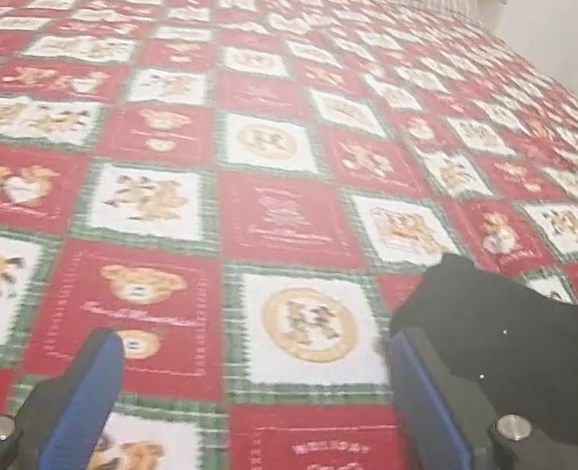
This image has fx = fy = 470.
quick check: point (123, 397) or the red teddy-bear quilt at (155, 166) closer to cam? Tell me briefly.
Point (123, 397) is in front.
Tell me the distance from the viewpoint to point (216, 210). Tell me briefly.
About 11.9 in.
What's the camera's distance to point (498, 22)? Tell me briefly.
It's roughly 71.2 in from the lens.
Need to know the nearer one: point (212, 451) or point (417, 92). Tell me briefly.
Point (212, 451) is nearer the lens.
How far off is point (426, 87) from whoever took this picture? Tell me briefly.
Close to 25.3 in.
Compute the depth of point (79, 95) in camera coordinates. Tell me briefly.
15.4 in, roughly.
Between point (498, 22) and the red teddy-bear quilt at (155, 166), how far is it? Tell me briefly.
Roughly 80.1 in.
